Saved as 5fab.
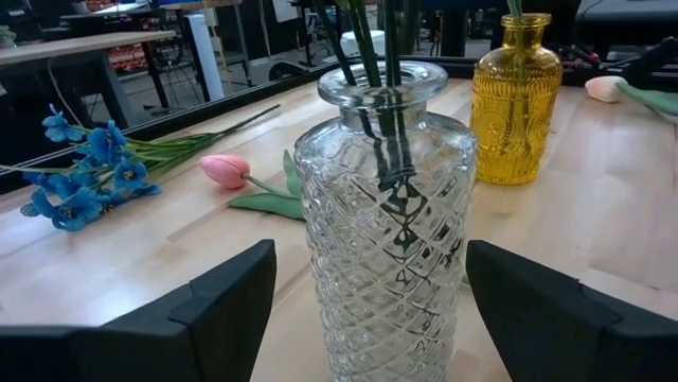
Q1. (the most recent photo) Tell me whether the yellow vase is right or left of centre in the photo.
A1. right

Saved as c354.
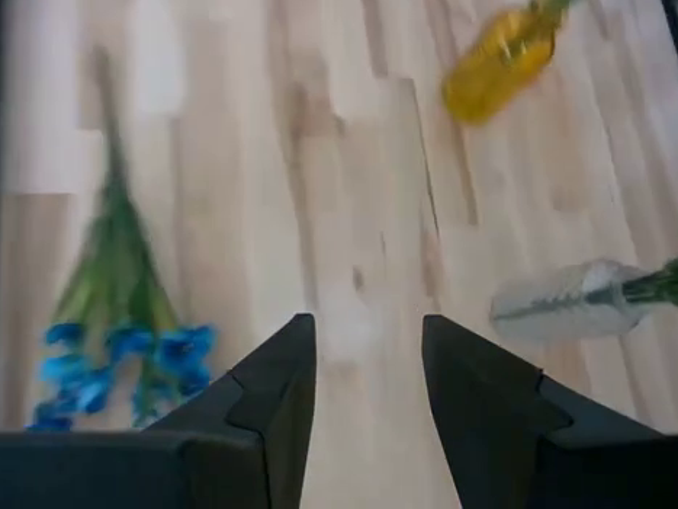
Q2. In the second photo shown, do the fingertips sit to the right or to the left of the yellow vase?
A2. left

